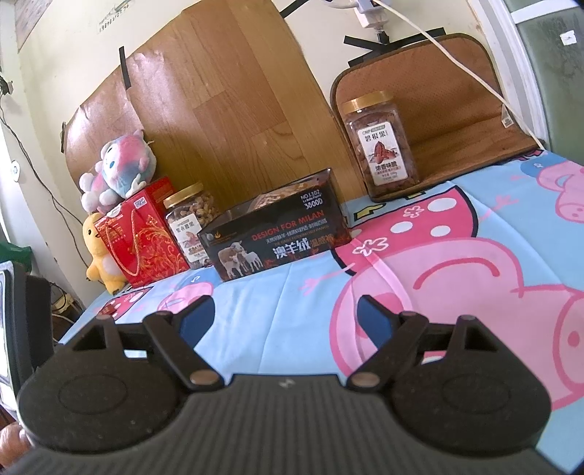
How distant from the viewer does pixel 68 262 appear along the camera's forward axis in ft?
2.306

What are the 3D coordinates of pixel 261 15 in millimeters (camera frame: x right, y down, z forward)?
(-49, -449, 420)

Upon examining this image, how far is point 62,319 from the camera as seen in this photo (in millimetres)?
620

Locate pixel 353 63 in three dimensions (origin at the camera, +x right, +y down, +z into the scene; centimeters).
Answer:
(13.3, -33.5, 44.2)

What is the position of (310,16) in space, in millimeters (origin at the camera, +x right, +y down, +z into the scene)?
(49, -437, 412)

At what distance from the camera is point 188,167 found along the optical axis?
0.598m

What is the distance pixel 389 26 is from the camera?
38.8 cm

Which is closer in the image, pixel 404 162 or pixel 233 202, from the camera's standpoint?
pixel 404 162

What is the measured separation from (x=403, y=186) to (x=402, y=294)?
0.841 ft

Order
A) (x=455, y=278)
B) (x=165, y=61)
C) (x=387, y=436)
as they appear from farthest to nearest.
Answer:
(x=165, y=61)
(x=455, y=278)
(x=387, y=436)

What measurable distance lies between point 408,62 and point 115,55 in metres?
0.711

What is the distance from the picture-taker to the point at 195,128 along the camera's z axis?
0.553 meters

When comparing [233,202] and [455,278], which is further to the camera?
[233,202]

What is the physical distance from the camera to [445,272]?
0.204 metres

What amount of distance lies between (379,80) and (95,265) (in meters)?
0.812

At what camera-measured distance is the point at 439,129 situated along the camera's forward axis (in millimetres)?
446

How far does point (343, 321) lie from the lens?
0.215m

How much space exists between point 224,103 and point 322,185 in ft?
1.127

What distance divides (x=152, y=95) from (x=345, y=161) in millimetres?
476

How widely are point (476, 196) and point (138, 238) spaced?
621mm

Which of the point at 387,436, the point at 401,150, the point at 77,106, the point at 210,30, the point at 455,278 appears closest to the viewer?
the point at 387,436

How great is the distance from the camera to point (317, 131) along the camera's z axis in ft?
1.703
